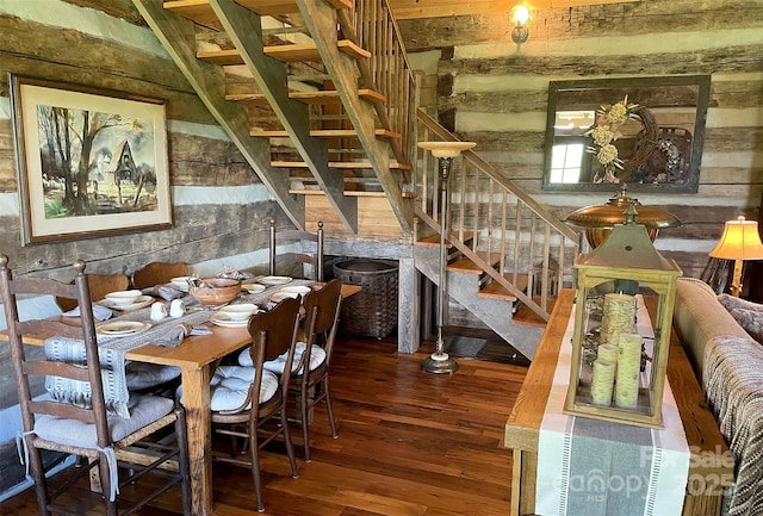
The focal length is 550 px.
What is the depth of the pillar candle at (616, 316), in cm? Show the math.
Endpoints: (616, 293), (616, 345)
Physical size ≈ 13.6 cm
Size in pixels = 345 - 293 = 52 px
Distance = focal length × physical size / size in pixels = 550 × 13.6 / 52 = 143.8 cm
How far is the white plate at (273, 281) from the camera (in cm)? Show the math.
Endpoints: (257, 281), (292, 278)
Physical size ≈ 21.9 cm
Size in pixels = √((292 - 257)² + (281 - 278)²) = 35 px
Distance = focal length × physical size / size in pixels = 550 × 21.9 / 35 = 344.1 cm
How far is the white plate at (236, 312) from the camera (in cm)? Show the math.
Endpoints: (218, 313), (258, 308)
Physical size ≈ 19.4 cm
Size in pixels = √((258 - 218)² + (313 - 308)²) = 40 px
Distance = focal length × physical size / size in pixels = 550 × 19.4 / 40 = 266.8 cm
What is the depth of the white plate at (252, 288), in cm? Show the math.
Endpoints: (242, 289), (265, 287)
Physical size ≈ 13.7 cm
Size in pixels = √((265 - 242)² + (289 - 287)²) = 23 px
Distance = focal length × physical size / size in pixels = 550 × 13.7 / 23 = 327.6 cm
